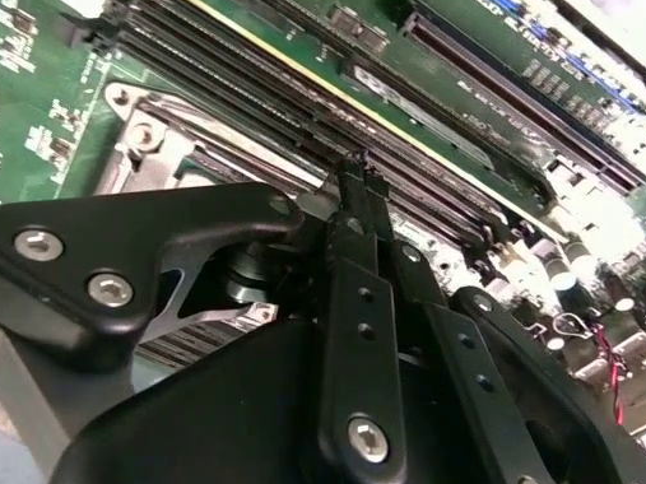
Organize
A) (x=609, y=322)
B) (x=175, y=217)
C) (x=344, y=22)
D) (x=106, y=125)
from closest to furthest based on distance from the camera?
1. (x=175, y=217)
2. (x=344, y=22)
3. (x=106, y=125)
4. (x=609, y=322)

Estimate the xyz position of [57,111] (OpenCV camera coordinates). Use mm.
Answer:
(-85, -42, 158)

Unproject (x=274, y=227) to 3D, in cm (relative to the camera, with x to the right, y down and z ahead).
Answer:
(-1.0, -0.3, 10.5)

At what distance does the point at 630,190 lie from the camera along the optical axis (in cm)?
15.4

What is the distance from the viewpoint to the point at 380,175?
158 mm

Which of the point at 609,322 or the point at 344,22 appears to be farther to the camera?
the point at 609,322

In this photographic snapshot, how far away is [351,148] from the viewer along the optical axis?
0.517ft

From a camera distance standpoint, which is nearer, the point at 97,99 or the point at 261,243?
the point at 261,243

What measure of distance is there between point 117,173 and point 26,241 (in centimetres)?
10.0

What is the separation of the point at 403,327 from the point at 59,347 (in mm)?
63

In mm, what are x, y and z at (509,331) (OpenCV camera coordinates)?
(41, 20, 112)

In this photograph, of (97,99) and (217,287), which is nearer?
(217,287)

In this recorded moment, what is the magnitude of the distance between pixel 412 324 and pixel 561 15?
0.198ft

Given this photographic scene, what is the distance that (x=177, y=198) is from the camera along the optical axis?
0.097 metres

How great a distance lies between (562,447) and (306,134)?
0.106 m

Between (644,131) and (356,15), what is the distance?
3.75 inches

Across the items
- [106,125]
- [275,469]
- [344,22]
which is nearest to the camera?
[275,469]

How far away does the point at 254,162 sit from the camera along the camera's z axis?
163 millimetres

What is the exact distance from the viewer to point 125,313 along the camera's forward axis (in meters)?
0.069

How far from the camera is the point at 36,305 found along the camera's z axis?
0.216 ft

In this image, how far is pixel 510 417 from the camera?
78mm

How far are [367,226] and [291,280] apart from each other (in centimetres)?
2.7

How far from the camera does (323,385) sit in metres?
0.070
